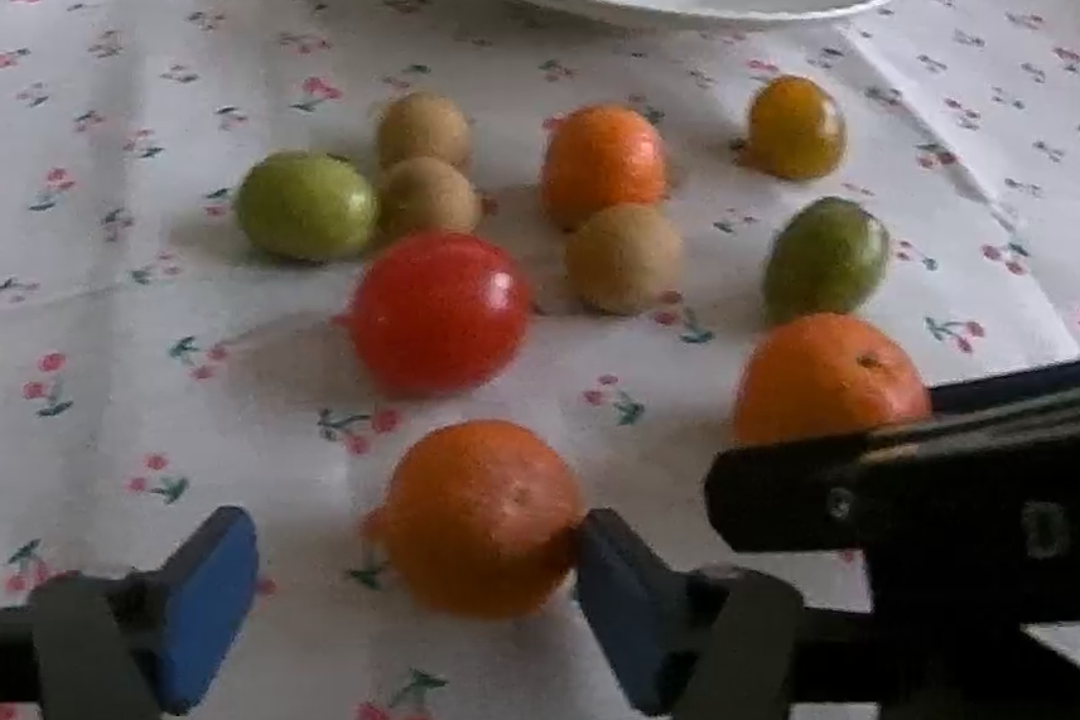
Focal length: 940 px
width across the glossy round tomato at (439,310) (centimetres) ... 3.7
